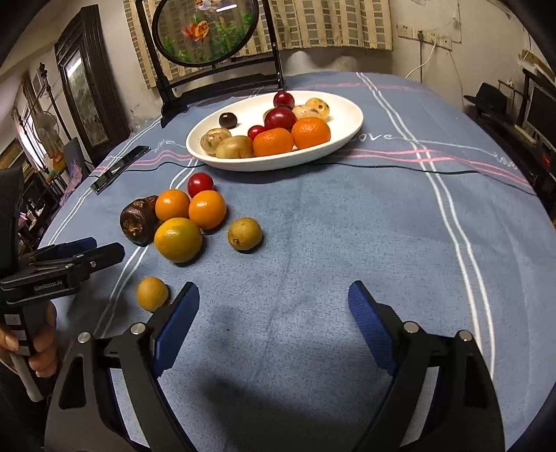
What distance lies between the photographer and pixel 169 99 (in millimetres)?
500

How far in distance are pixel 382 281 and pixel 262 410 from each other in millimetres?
113

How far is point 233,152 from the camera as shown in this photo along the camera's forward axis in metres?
0.22

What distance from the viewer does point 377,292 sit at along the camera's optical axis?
12.6cm

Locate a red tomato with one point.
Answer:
(200, 185)

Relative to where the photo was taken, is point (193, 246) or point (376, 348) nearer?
point (376, 348)

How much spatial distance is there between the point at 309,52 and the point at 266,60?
655 mm

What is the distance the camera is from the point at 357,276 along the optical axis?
13.6cm

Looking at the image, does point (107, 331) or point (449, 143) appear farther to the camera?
point (449, 143)

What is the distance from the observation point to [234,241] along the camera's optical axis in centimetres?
15.8

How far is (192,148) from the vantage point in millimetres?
253

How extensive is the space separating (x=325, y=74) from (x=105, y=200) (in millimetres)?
661

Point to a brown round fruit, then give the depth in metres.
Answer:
(244, 233), 0.156 metres

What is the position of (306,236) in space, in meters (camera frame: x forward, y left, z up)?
(0.167, -0.024, -0.007)

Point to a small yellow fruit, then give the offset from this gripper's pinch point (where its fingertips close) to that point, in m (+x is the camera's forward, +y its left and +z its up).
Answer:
(151, 294), offset (0.006, 0.093, -0.014)

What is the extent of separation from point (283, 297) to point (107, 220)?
11.01 inches

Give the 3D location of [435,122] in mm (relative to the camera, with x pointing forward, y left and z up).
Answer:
(251, -268, 175)

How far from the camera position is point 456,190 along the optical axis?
0.528 ft

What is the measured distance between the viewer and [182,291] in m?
0.10

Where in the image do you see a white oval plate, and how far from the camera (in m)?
[278,163], 0.203 m

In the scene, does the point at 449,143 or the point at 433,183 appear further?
the point at 449,143
